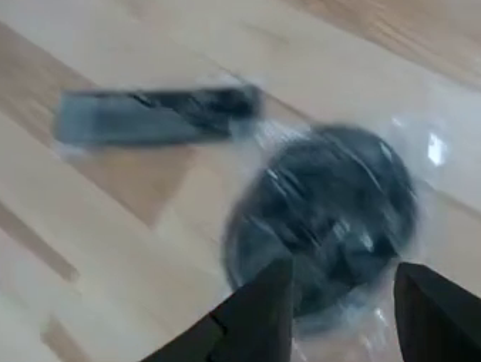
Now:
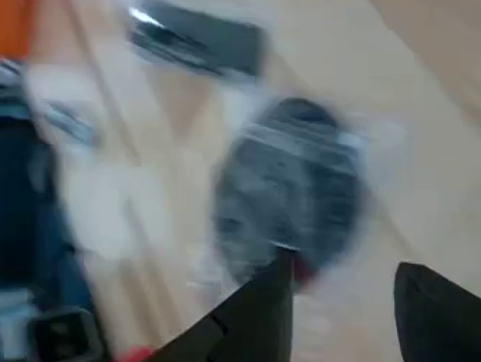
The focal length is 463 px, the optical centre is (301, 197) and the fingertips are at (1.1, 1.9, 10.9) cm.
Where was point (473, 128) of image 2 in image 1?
out of view
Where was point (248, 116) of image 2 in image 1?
[253, 164]
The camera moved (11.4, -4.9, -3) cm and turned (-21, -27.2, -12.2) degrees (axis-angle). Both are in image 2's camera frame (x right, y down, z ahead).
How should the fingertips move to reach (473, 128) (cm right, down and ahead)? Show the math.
Match in image 1: out of view, so can't triangulate
Depth ≈ 14.1 cm
Right of the camera = (x − centre x) × depth ÷ focal length = (473 − 301) × 14.1 ÷ 463 = 5.2 cm
Down from the camera = (y − centre y) × depth ÷ focal length = (128 − 197) × 14.1 ÷ 463 = -2.1 cm
Offset = (right, down, depth) − fingertips = (5.2, -2.1, 14.1) − (1.1, 1.9, 10.9) = (4.1, -4.0, 3.2) cm
Between the fingers? no
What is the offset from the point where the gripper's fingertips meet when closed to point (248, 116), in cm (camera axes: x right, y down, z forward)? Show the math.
Match in image 1: (253, 164)
Lens distortion: small
With the camera's turn undone = (253, 164) rotated by (21, 27.2, 12.2) degrees = (521, -17)
Parallax in x = 521 − 248 = 273 px
Pixels from centre = 521 − 301 = 220 px
Depth = (focal length × move right − pixels from centre × move ahead) ÷ parallax = (463 × 11.4 − 220 × (-3)) ÷ 273 = (5278.2 − (-660)) ÷ 273 = 5938.2 ÷ 273 = 21.8 cm
Right of the camera = (x − centre x) × depth ÷ focal length = (248 − 301) × 21.8 ÷ 463 = -2.5 cm
Down from the camera = (y − centre y) × depth ÷ focal length = (116 − 197) × 21.8 ÷ 463 = -3.8 cm
Offset = (right, down, depth) − fingertips = (-2.5, -3.8, 21.8) − (1.1, 1.9, 10.9) = (-3.6, -5.7, 10.9) cm
Between the fingers? no
